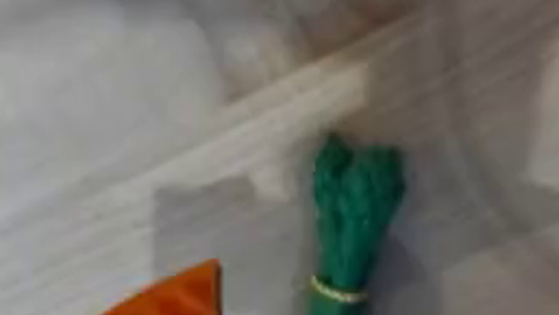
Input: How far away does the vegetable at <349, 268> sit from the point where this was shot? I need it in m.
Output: About 0.28 m
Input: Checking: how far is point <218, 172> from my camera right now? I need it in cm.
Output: About 30 cm
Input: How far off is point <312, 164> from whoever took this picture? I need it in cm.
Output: About 30 cm
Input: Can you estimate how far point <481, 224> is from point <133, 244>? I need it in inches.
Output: About 5 in
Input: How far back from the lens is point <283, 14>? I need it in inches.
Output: About 12 in
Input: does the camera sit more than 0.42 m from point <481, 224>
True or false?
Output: False
